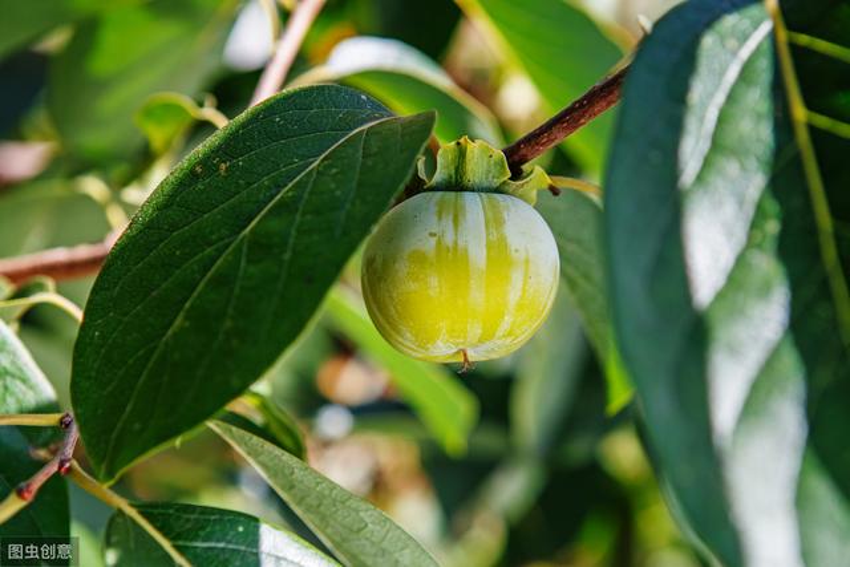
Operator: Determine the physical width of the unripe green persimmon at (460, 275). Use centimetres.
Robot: 4.4
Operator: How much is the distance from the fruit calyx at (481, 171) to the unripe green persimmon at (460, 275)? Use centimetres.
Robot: 3.0
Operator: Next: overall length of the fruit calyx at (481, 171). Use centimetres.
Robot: 3.0
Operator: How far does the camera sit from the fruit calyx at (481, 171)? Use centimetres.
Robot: 41.7
